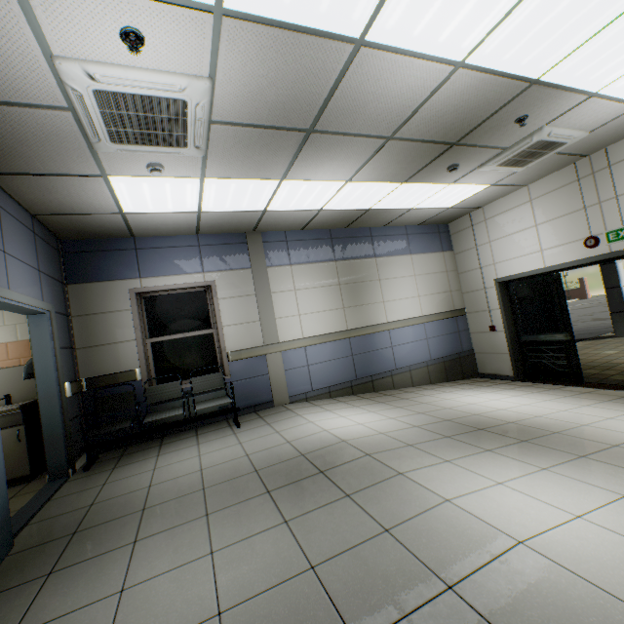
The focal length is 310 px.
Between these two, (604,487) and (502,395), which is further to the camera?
(502,395)

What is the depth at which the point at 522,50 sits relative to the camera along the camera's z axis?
2.62 metres

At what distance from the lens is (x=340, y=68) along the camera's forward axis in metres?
2.48

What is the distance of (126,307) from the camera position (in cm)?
504

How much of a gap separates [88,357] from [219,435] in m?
2.37

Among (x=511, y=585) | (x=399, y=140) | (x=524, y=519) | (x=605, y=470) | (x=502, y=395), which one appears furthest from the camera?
(x=502, y=395)

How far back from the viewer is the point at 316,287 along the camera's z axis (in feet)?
20.8

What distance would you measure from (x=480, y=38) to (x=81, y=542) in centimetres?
494

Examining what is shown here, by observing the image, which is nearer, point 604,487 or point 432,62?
point 604,487

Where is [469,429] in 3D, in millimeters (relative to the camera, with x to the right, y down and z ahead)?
(1825, 1361, 3615)

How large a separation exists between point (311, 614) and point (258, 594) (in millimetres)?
324

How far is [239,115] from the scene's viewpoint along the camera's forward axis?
110 inches

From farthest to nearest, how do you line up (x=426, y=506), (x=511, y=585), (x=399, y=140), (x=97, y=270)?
(x=97, y=270)
(x=399, y=140)
(x=426, y=506)
(x=511, y=585)

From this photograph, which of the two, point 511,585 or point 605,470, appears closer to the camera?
point 511,585

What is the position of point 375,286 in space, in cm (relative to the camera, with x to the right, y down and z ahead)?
(141, -57, 687)

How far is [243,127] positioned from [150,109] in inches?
31.7

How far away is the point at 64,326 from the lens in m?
4.46

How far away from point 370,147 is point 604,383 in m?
5.94

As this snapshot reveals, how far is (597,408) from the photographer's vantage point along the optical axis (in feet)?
13.8

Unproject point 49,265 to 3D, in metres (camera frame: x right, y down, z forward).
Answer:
(-3.57, -0.63, 4.24)

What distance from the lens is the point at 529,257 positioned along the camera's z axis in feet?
20.3

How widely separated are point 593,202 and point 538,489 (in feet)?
17.2

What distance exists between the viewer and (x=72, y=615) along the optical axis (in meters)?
1.68
